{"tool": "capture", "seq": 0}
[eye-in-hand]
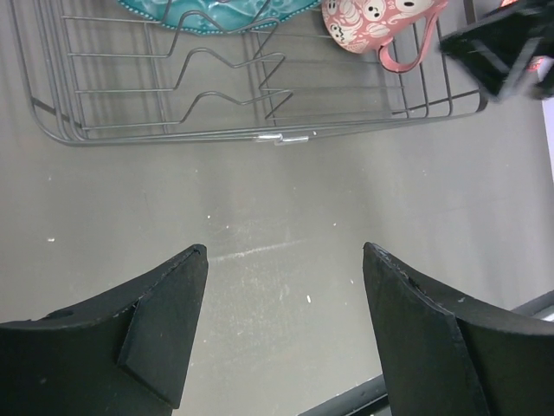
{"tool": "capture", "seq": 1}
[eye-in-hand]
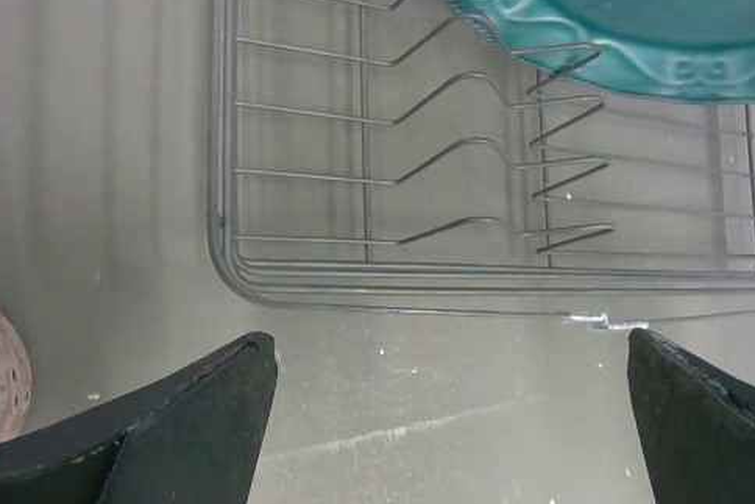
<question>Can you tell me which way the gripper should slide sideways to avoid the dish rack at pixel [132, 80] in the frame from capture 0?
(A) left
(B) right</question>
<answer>B</answer>
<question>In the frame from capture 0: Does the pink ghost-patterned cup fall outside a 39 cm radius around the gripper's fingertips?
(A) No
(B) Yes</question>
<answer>A</answer>
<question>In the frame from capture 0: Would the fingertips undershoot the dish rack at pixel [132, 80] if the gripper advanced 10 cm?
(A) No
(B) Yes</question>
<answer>B</answer>
